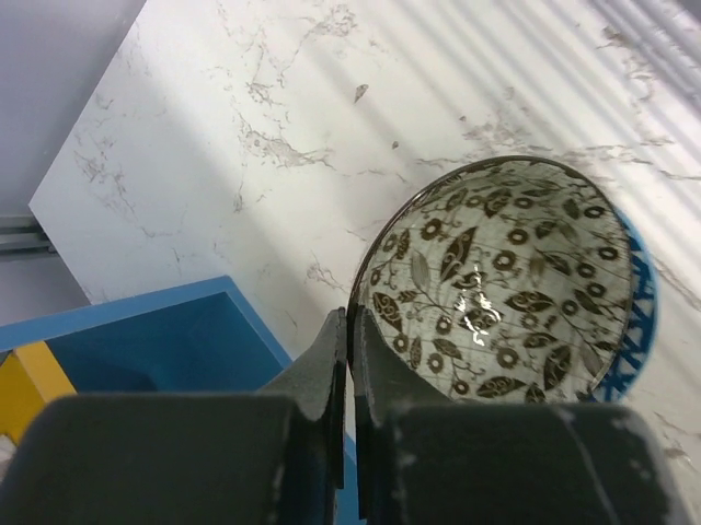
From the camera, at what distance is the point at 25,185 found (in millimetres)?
378

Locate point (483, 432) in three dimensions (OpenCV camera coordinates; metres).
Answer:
(0.010, 0.013, 0.032)

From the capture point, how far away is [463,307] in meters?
0.202

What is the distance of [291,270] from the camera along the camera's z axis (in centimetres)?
28.4

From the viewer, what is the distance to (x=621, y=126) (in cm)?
20.1

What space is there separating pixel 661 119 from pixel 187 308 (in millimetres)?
276

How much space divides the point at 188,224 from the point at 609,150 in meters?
0.269

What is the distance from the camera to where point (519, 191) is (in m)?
0.177

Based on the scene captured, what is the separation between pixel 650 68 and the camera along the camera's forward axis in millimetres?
194

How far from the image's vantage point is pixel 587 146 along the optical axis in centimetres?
20.8

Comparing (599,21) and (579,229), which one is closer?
(579,229)

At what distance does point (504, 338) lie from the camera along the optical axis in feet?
0.651

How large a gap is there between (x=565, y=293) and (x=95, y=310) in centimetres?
22.3

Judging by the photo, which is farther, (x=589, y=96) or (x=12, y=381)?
(x=589, y=96)

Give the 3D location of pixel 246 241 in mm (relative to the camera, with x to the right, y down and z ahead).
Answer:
(-76, -16, 296)

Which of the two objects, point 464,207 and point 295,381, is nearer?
point 295,381

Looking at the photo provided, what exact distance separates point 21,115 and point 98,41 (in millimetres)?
84

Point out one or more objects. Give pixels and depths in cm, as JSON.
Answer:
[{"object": "bowl", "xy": [504, 284], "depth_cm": 20.0}]
